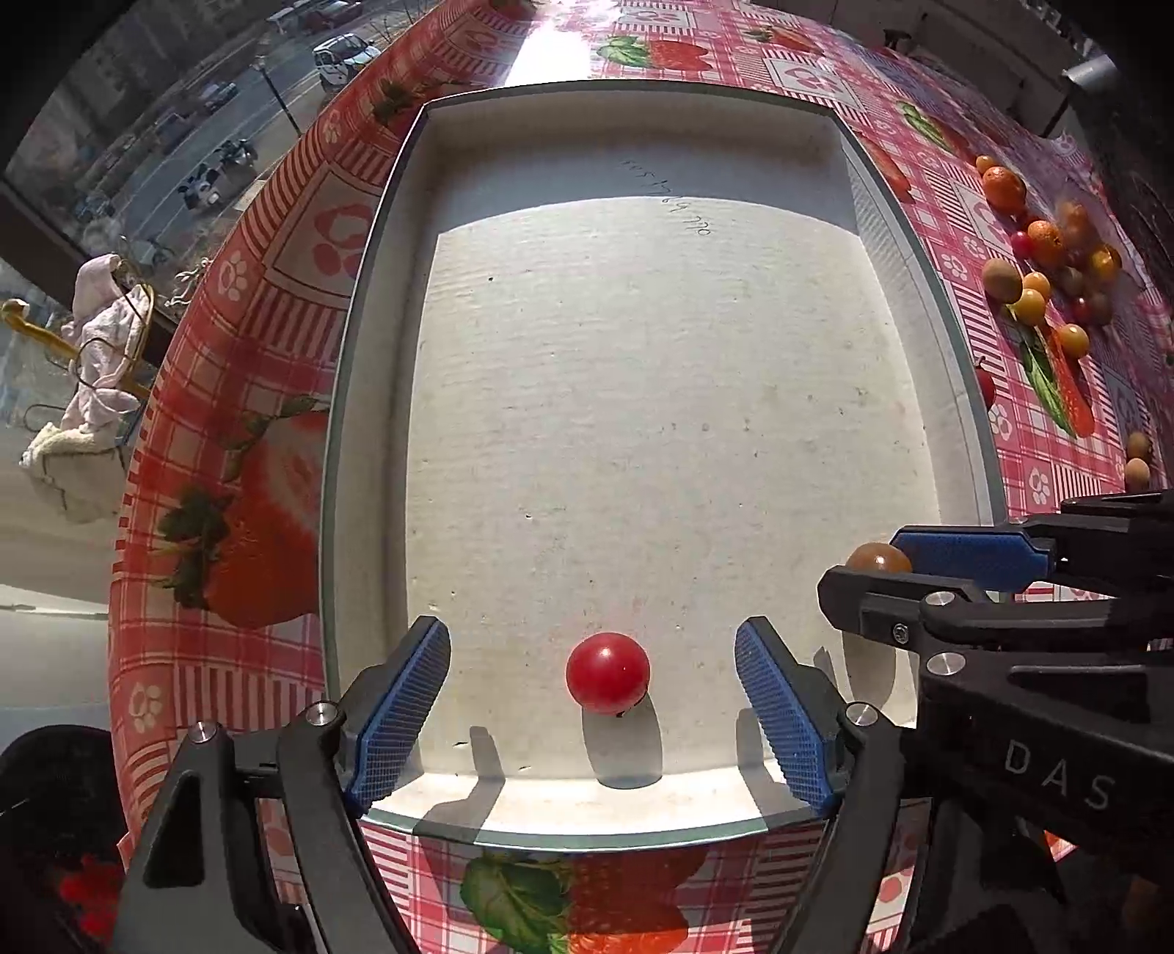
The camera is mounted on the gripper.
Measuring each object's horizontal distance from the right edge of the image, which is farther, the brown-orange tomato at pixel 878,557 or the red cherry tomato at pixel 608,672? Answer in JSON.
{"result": "the red cherry tomato"}
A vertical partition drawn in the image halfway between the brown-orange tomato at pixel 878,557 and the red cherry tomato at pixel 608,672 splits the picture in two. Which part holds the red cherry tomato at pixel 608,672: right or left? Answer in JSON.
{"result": "left"}
